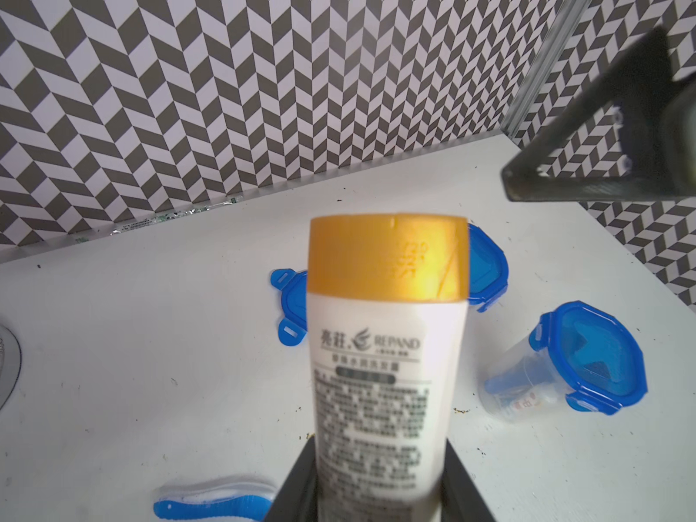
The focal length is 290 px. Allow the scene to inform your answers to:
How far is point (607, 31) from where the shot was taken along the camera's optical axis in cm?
51.9

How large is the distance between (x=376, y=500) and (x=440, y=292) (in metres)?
0.053

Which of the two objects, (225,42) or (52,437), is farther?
(225,42)

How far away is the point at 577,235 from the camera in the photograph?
0.518m

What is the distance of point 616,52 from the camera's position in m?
0.514

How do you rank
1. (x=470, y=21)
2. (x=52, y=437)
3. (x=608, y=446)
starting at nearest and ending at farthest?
(x=52, y=437)
(x=608, y=446)
(x=470, y=21)

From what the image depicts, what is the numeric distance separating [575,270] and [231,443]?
0.552 metres

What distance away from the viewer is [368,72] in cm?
46.7

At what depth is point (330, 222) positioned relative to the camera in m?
0.074

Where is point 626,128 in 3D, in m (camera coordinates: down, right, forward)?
(-0.054, 0.122, 0.124)

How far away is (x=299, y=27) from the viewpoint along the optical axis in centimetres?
38.5

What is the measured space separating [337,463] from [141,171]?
0.460 metres

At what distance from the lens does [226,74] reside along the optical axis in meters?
0.384

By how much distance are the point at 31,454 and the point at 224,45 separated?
432 millimetres

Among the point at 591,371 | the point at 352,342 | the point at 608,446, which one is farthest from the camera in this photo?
the point at 608,446

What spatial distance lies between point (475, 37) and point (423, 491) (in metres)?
0.633

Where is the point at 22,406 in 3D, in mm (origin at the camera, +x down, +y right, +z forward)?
(132, -312, 294)

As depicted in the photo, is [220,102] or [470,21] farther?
[470,21]

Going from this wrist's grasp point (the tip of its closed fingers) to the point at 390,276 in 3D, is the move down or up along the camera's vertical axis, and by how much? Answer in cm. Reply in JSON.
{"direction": "up", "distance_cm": 5.3}

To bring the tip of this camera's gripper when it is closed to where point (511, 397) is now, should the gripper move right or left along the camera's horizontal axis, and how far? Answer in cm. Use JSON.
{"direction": "right", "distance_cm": 16.8}

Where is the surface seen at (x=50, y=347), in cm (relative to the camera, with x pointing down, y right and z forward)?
(8.8, -31.5, 32.6)

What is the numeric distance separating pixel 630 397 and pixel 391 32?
49.3cm

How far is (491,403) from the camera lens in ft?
1.063

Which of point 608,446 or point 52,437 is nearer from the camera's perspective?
point 52,437

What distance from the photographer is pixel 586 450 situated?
0.314m

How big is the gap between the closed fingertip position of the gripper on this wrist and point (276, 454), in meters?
0.245

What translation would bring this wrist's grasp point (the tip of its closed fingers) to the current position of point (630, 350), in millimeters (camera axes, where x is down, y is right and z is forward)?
(14, 233, 137)
